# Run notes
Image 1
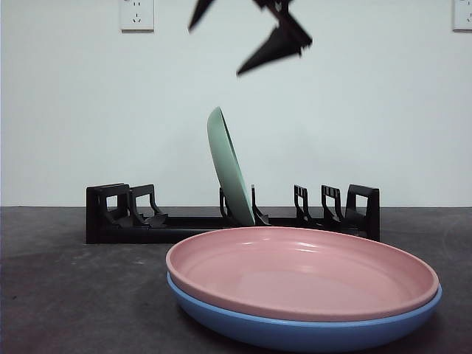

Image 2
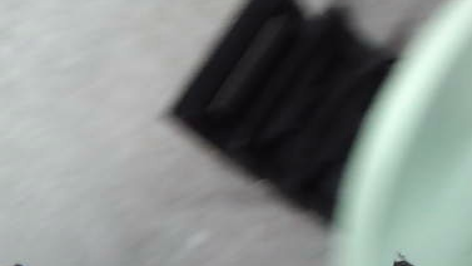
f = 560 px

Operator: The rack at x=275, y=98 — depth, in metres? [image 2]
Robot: 0.362
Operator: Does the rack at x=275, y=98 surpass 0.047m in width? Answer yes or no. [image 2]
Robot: Yes
